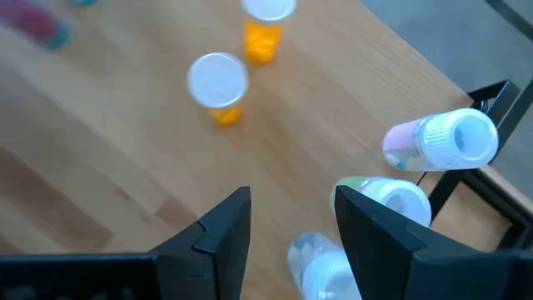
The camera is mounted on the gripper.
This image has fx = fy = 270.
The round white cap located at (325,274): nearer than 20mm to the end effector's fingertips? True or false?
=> False
